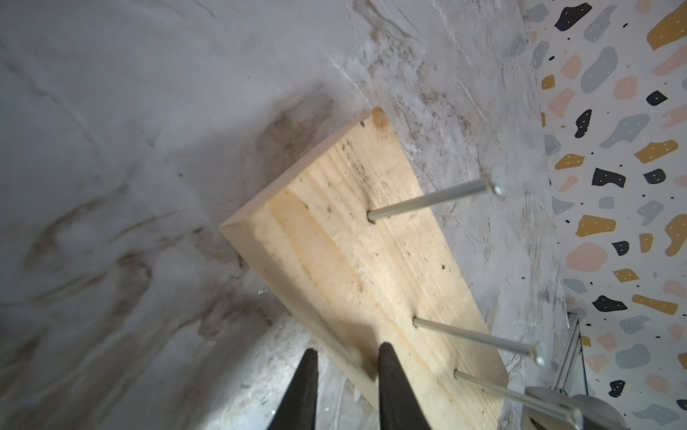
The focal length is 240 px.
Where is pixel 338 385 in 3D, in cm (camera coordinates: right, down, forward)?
(-0.1, 8.2, 13.1)

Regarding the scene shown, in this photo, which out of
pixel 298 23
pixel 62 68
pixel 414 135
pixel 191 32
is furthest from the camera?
pixel 414 135

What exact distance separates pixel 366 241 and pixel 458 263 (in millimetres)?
159

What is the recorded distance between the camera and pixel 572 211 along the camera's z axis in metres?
0.473

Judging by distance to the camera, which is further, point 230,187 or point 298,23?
point 298,23

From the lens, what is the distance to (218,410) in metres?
0.095

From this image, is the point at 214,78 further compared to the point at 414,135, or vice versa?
the point at 414,135

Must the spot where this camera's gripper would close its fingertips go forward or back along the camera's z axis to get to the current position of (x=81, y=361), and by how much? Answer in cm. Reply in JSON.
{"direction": "back", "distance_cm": 2.2}

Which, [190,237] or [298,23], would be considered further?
[298,23]

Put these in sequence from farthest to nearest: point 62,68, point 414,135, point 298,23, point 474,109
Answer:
point 474,109
point 414,135
point 298,23
point 62,68

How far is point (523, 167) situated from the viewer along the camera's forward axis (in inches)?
13.55

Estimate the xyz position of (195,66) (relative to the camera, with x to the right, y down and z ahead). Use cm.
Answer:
(-5.7, -5.9, 9.6)

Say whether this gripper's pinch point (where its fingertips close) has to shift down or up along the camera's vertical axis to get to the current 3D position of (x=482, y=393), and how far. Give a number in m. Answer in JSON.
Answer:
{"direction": "down", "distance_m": 0.047}

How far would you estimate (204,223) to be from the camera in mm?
95

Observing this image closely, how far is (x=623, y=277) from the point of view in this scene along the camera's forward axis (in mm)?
447

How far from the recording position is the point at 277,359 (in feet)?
0.364

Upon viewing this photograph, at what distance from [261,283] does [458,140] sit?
21.4 centimetres

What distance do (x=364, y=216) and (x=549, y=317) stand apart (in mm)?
459

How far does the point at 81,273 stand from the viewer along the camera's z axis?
0.243 feet

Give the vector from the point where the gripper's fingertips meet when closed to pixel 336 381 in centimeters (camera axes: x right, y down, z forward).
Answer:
(-0.2, 2.9, 3.5)

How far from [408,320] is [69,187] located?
0.421ft

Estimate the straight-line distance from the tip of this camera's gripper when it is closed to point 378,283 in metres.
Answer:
0.032

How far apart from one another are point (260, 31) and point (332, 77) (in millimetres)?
42

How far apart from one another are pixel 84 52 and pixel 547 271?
0.544 m

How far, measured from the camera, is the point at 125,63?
3.26 inches

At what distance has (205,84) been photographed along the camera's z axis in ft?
0.320

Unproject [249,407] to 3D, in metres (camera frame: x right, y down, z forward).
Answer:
(-0.038, 0.073, 0.102)
